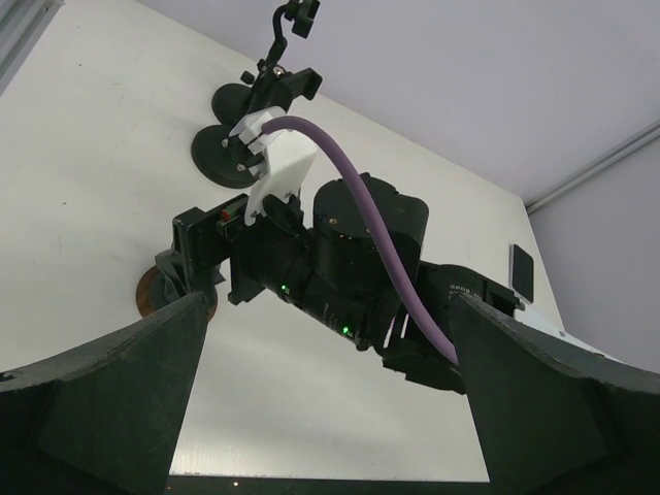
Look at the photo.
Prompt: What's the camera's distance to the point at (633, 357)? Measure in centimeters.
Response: 83.4 centimeters

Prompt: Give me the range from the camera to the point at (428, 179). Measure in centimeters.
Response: 89.9 centimeters

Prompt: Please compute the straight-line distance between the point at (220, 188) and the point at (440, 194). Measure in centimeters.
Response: 50.9 centimeters

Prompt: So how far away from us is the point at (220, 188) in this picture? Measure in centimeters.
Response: 59.2 centimeters

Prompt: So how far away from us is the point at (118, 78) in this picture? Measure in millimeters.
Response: 586 millimeters

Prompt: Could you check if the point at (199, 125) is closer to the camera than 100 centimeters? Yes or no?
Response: Yes

